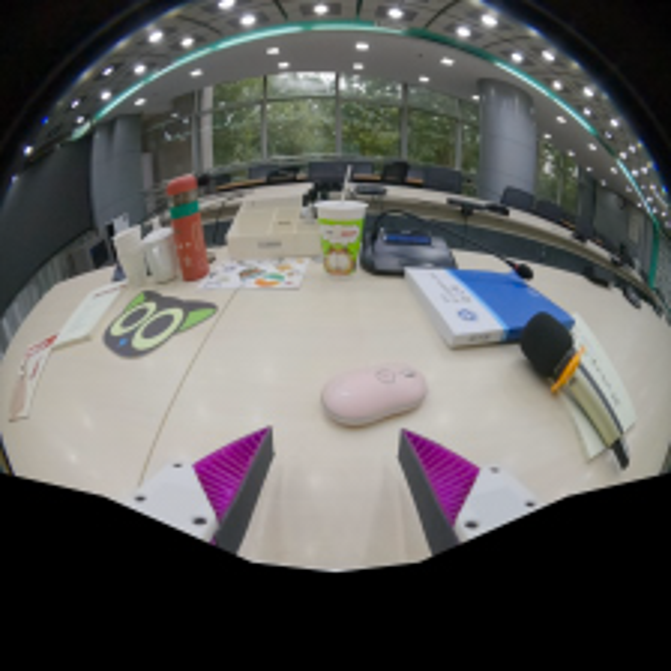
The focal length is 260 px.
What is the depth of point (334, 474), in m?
0.194
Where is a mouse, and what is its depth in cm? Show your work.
Position in the image: (369, 393)
Edge pixels: (366, 369), (382, 417)
Size in pixels = √((382 − 366)² + (417 − 369)²) = 51 px
True size ≈ 4.8 cm
Depth = focal length × true size ÷ size in pixels = 260 × 4.8 ÷ 51 = 24.5 cm
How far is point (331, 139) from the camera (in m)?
3.819
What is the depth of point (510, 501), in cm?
6.5
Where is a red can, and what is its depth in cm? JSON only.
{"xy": [184, 193], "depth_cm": 37.6}
